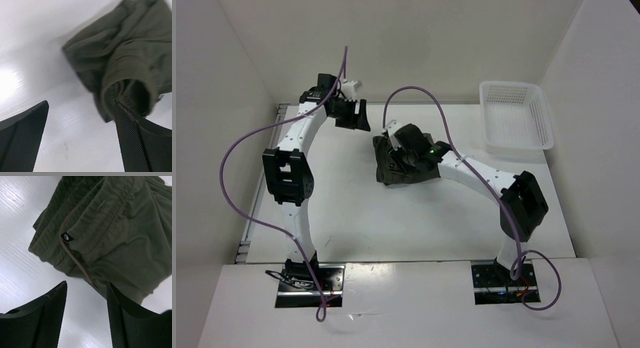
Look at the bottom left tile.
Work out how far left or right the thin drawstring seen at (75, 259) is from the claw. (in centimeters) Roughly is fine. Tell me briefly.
Maybe 2 cm left.
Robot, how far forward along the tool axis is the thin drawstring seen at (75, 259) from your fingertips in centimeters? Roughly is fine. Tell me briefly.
About 7 cm.
